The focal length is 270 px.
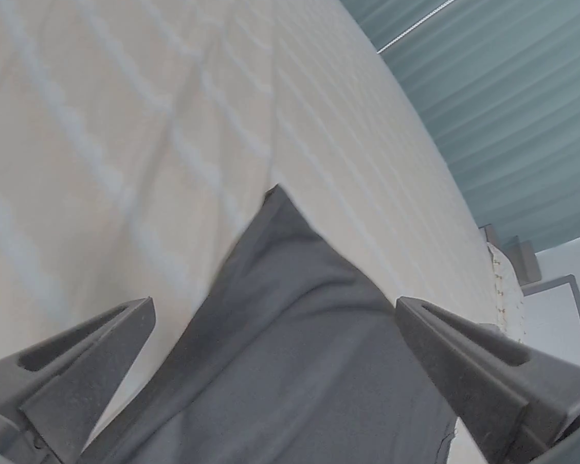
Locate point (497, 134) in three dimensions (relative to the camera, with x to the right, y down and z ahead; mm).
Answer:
(1153, -470, 1180)

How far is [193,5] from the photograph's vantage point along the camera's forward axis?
0.244 metres

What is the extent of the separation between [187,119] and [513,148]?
169.5 centimetres

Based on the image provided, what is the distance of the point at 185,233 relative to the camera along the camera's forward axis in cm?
18.8

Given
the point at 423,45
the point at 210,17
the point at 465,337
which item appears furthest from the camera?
the point at 423,45

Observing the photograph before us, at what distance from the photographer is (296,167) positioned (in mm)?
305

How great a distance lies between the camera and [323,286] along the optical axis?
27.6 cm

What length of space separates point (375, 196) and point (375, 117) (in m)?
0.257

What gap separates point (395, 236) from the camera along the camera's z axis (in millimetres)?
450

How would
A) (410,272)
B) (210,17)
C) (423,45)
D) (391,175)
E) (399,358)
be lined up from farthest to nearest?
(423,45) → (391,175) → (410,272) → (399,358) → (210,17)

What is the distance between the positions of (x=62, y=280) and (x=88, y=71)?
0.159 metres

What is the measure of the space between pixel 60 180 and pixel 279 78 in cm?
30.4

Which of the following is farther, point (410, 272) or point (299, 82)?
point (410, 272)

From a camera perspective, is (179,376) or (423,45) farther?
(423,45)

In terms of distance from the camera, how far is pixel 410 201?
556 mm

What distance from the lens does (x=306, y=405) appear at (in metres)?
0.228

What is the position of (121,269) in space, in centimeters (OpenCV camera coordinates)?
(-10.6, 2.8, 15.2)

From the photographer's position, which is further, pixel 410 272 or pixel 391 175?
pixel 391 175

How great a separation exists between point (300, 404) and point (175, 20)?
1.340 feet

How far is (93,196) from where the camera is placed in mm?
147

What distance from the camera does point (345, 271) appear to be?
30.1 cm

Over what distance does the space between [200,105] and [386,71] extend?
3.157ft

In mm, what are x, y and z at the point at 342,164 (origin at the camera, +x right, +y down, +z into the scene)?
(80, -99, 385)
